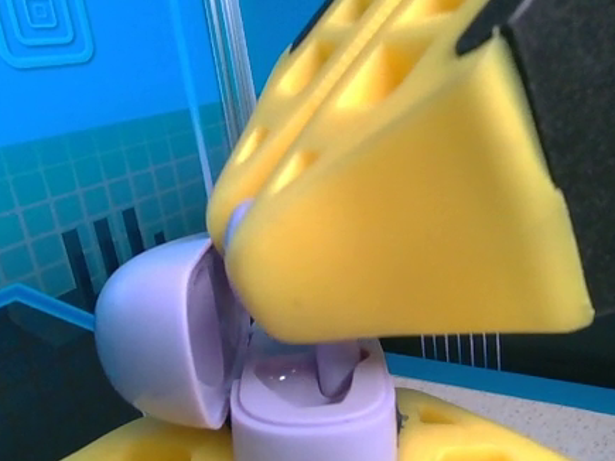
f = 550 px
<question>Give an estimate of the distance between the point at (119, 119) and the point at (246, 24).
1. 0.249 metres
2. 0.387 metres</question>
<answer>1</answer>
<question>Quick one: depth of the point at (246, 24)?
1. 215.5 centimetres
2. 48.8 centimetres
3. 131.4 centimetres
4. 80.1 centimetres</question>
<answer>4</answer>
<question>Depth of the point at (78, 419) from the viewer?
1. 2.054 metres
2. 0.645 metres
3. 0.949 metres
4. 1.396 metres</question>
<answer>2</answer>
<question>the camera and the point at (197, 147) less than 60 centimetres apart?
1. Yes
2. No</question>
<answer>2</answer>
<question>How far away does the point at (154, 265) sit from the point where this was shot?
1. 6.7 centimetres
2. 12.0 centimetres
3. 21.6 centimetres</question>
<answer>1</answer>
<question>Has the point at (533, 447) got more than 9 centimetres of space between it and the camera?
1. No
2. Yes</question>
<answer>1</answer>
